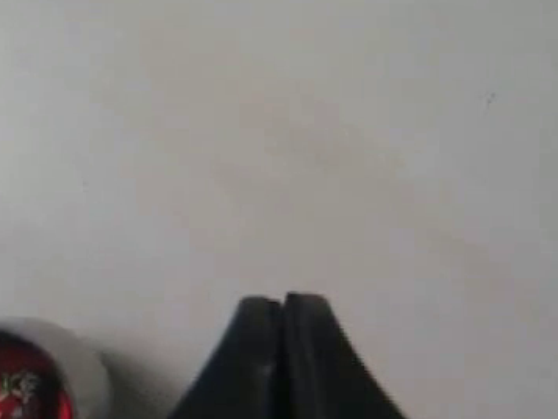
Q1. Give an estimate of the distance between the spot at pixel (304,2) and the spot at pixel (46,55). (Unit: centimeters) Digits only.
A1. 11.6

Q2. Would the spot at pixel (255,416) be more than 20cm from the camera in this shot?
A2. No.

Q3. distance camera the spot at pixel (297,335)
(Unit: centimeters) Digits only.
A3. 10.2

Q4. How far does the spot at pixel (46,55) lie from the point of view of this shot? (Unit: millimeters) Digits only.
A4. 332

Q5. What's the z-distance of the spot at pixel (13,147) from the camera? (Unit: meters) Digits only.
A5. 0.324

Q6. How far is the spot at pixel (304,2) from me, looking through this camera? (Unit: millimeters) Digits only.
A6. 344

